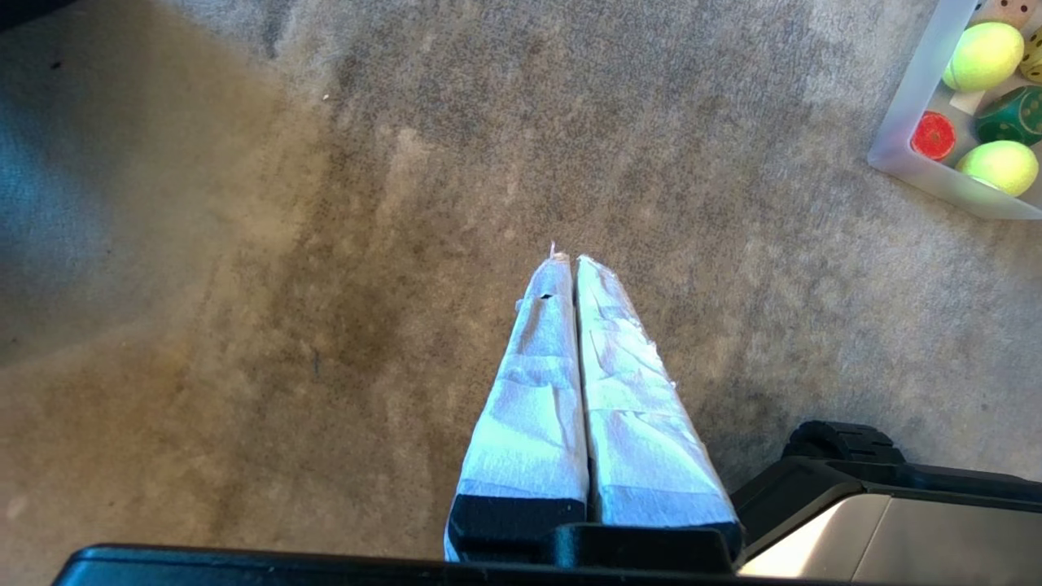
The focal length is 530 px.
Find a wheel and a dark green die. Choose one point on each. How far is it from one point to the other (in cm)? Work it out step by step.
Wheel: pixel (830, 440), depth ≈ 50.7 cm
Dark green die: pixel (1011, 116), depth ≈ 53.5 cm
Difference in the image plane ≈ 38.2 cm
Depth difference = 53.5 - 50.7 = 2.8 cm
Total distance = √(difference in the image plane² + depth difference²) = √(38.2² + 2.8²) = 38.3 cm
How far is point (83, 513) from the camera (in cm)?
57.5
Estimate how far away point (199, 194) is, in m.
0.56
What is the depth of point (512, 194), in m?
0.57
